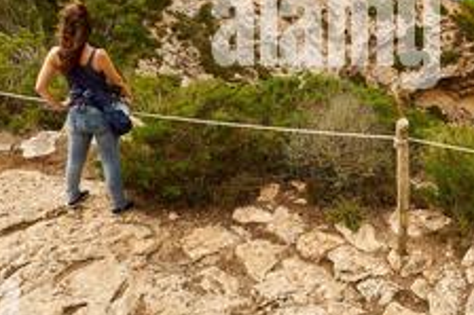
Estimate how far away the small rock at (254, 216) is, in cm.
686.7
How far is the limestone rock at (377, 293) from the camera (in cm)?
577.0
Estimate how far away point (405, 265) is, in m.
6.078
